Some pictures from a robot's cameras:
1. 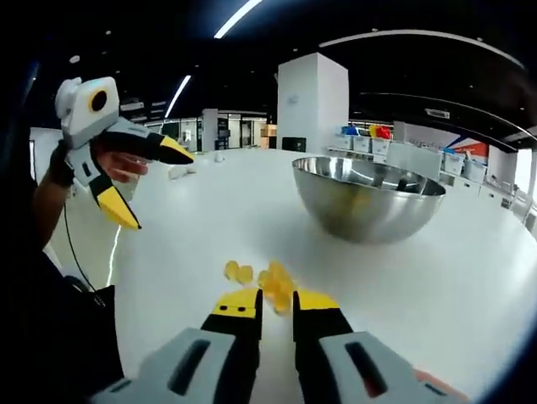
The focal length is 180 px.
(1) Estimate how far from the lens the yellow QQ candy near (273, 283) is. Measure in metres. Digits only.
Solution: 0.15
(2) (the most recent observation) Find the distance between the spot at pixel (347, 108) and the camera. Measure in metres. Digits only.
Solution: 3.01
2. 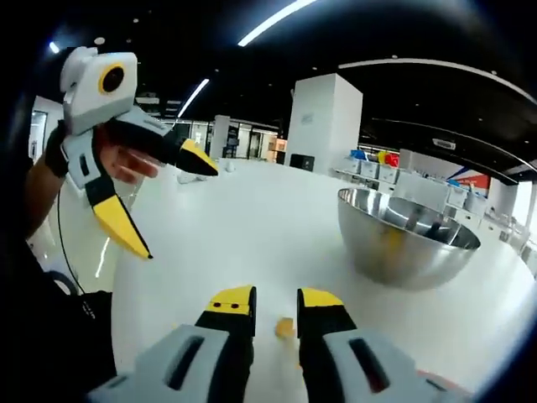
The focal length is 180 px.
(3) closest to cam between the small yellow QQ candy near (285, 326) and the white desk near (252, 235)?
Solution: small yellow QQ candy
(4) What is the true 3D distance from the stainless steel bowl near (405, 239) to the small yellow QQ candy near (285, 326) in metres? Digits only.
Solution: 0.11
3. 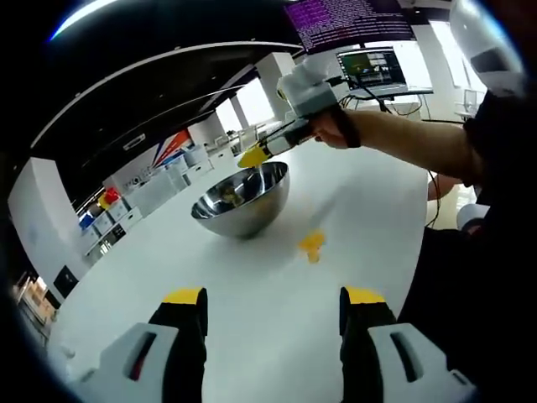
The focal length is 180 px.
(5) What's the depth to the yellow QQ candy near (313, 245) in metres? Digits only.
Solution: 0.26
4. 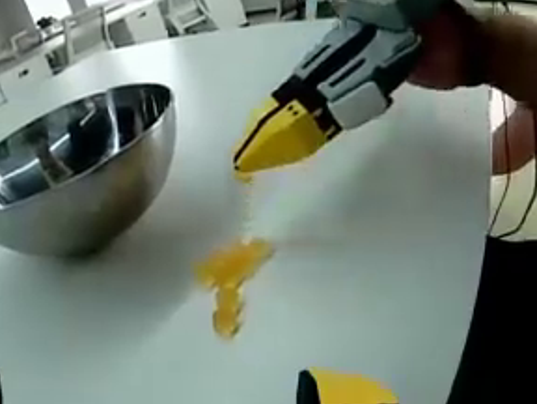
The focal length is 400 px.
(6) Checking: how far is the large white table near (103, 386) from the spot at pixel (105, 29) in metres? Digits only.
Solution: 2.88
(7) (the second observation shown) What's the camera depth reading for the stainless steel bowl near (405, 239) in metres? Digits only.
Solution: 0.10
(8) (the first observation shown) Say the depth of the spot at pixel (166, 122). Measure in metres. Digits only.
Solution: 6.02
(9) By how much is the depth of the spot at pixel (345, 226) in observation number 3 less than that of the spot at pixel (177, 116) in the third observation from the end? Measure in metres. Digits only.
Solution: 5.71
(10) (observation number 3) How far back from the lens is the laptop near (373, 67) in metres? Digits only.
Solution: 0.55
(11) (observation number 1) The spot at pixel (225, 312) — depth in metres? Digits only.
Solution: 0.07
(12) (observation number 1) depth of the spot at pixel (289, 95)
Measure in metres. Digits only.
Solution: 2.94
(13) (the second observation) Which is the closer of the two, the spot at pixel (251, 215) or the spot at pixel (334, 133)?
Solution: spot at pixel (251, 215)
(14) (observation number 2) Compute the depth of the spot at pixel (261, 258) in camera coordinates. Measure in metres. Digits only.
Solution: 0.21
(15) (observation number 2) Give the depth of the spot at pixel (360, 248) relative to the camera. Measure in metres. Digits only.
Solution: 0.15
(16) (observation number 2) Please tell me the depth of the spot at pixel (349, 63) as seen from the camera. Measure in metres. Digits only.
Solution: 2.17
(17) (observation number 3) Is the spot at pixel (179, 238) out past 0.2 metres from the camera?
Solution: yes
